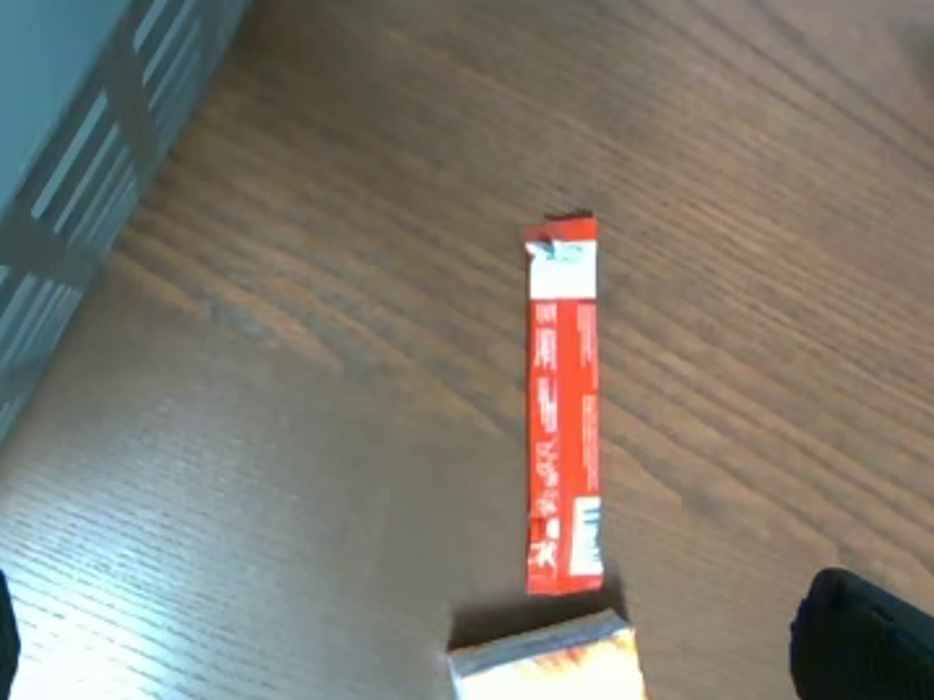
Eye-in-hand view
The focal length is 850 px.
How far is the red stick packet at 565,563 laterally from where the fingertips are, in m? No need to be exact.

0.07 to the right

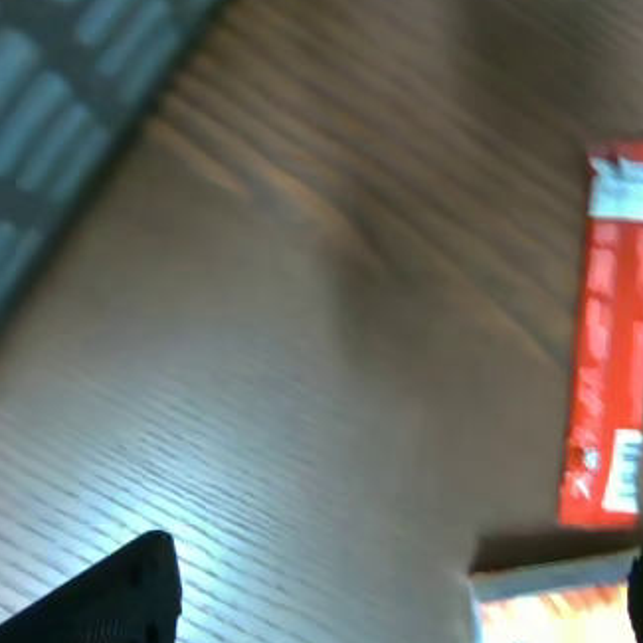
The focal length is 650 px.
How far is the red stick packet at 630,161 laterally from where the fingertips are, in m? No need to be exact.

0.09 to the right

